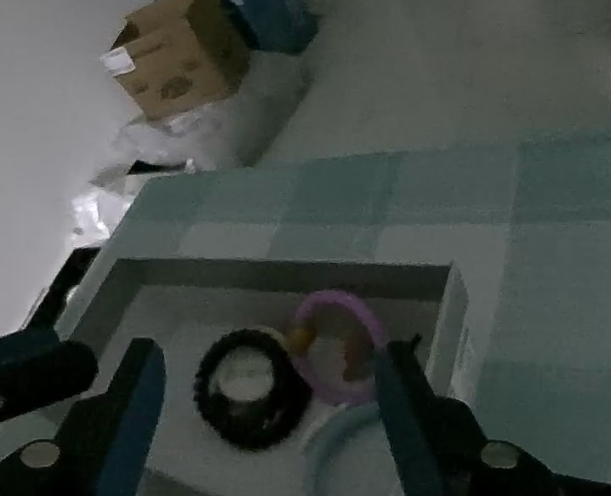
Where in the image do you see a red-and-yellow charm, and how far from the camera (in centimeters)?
(344,340), 22.7 centimeters

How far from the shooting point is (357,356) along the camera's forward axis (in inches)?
8.64

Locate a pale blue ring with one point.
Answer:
[344,455]

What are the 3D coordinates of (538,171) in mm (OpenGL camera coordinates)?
(124, 39, -258)

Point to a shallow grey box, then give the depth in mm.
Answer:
(459, 306), 173 mm

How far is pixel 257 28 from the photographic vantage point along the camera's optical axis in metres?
1.219

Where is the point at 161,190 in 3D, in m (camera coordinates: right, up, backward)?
(-0.115, 0.045, -0.407)

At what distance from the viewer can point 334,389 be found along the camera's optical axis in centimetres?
22.3

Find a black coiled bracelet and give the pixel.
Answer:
[250, 391]

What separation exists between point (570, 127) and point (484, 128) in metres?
0.163

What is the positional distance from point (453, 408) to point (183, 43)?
107.2cm

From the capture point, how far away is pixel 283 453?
22.0cm

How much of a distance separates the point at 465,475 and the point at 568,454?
123 millimetres

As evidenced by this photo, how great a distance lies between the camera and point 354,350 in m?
0.220

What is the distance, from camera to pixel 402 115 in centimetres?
102.5

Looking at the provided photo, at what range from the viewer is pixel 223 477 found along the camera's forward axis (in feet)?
0.730

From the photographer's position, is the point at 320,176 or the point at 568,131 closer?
the point at 320,176

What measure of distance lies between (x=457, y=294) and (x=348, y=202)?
14.9cm

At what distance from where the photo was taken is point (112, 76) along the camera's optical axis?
1097 mm

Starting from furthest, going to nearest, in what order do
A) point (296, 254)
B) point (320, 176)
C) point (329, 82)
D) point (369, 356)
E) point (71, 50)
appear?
point (329, 82) → point (71, 50) → point (320, 176) → point (296, 254) → point (369, 356)

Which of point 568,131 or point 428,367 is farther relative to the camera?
point 568,131
